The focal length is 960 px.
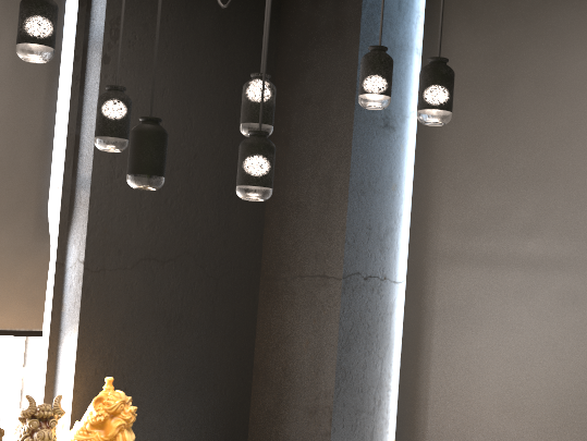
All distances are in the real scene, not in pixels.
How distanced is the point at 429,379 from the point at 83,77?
2363 millimetres

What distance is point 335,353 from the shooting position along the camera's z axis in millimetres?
4906

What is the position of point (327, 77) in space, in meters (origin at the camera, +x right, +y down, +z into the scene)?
(0.18, -0.76, 5.16)

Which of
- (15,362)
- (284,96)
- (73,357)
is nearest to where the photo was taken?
(73,357)

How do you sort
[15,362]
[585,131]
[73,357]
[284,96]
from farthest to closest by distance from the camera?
[284,96] → [15,362] → [73,357] → [585,131]

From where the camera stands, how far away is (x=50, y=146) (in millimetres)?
4893

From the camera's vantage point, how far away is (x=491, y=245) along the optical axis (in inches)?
187

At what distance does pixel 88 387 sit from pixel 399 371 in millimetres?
1640

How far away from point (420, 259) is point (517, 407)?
95cm

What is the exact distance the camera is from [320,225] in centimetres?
509

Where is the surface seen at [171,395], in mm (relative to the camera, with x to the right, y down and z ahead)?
(-645, 927, 5075)

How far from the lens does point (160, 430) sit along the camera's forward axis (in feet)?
16.5

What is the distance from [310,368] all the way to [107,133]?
2.12 metres

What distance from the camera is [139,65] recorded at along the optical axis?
16.2 ft

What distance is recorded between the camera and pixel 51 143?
4900 millimetres

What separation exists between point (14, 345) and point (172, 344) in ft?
2.74

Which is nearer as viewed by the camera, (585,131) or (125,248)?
(585,131)

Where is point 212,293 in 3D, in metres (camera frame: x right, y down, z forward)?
(-0.44, 0.40, 5.24)

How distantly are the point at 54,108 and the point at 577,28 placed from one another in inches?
102

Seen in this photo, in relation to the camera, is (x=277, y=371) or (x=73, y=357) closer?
(x=73, y=357)

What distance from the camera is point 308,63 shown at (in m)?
5.28

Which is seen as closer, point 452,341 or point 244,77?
point 452,341

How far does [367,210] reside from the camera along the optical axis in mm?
5028
